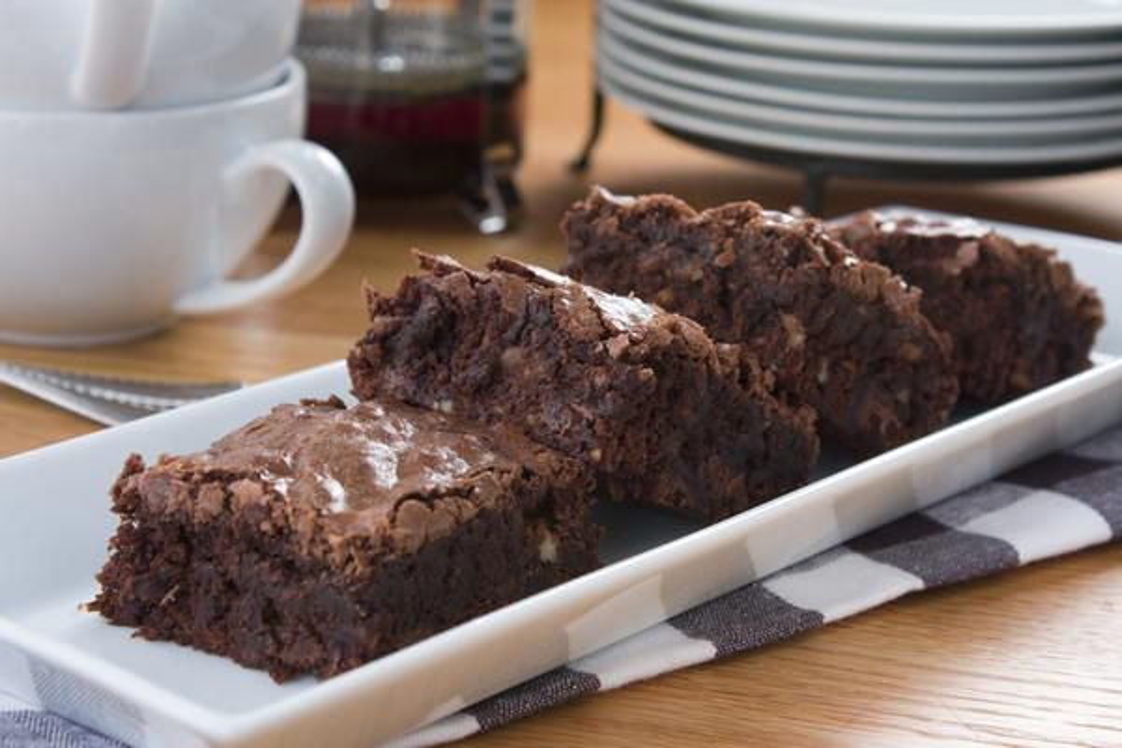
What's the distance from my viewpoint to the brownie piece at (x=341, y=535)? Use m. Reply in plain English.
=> The camera sees the brownie piece at (x=341, y=535) at a depth of 0.473 m.
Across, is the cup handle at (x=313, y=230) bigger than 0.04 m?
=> no
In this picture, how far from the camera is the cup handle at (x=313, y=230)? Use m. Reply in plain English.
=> From where the picture was taken, the cup handle at (x=313, y=230) is about 0.643 m away.
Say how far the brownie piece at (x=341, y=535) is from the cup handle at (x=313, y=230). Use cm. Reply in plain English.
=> Taking depth into account, the brownie piece at (x=341, y=535) and the cup handle at (x=313, y=230) are 18.0 cm apart.
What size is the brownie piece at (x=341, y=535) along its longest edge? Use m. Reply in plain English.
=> The estimate for the length of the brownie piece at (x=341, y=535) is 0.080 m.
